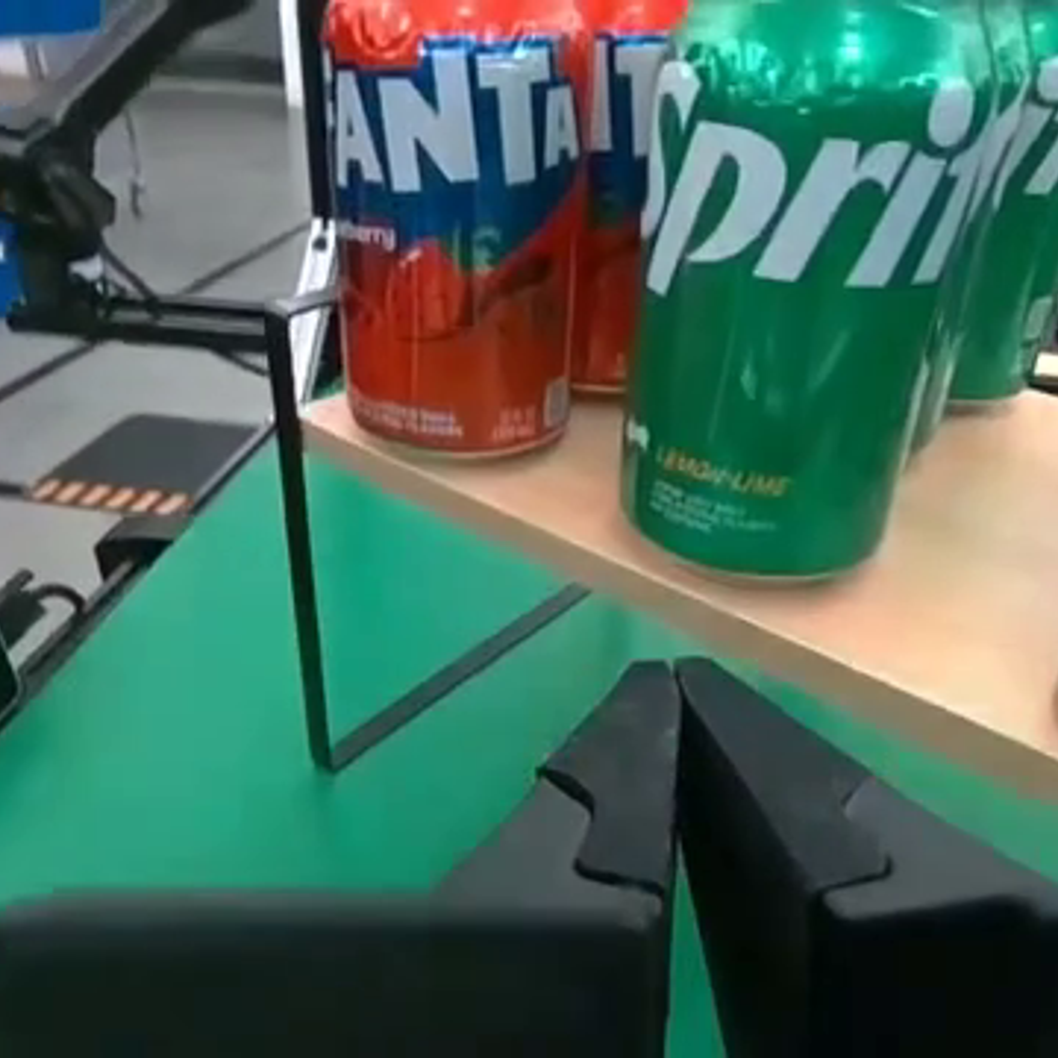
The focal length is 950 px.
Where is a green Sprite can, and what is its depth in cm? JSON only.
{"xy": [821, 92], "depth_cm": 16.4}
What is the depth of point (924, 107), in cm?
16.6
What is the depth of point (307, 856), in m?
0.329
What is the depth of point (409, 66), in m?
0.207
